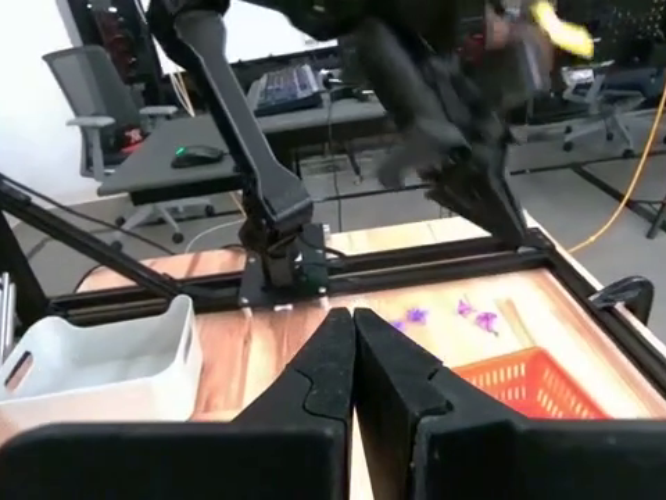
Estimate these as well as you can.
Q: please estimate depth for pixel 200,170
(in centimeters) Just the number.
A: 99.7
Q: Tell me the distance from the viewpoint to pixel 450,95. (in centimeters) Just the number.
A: 33.3
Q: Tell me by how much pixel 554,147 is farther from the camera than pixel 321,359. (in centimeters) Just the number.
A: 323.2
